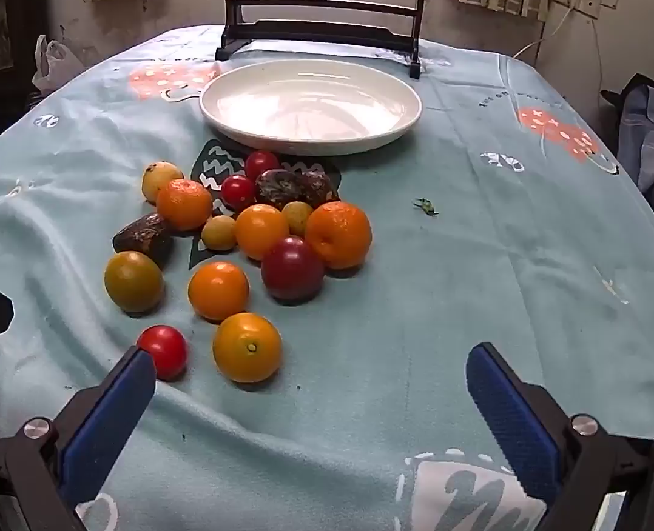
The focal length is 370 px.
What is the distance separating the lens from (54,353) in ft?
0.611

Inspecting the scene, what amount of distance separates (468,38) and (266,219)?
1.192 m

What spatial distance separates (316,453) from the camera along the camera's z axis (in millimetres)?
154

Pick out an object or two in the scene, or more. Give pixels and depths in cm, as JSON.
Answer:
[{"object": "empty white plate", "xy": [310, 105], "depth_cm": 42.9}, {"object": "orange", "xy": [247, 346], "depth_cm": 17.6}]

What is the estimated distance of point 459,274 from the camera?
25.7cm

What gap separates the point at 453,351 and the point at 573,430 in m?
0.151

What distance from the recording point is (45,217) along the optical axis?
27.1cm

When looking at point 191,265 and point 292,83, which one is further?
point 292,83

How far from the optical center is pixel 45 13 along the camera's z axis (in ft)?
3.303

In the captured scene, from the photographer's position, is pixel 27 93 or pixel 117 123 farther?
pixel 27 93

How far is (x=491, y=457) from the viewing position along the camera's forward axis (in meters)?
0.164

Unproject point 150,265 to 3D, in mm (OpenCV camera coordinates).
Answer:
(-110, 1, 215)

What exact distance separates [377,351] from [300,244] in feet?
0.260

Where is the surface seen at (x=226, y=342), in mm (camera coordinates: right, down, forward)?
(-50, 39, 180)

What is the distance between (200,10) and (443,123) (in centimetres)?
117.1

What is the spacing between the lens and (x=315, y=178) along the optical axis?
0.271 metres

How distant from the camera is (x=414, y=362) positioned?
0.209m

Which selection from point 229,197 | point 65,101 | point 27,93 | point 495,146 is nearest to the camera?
point 229,197
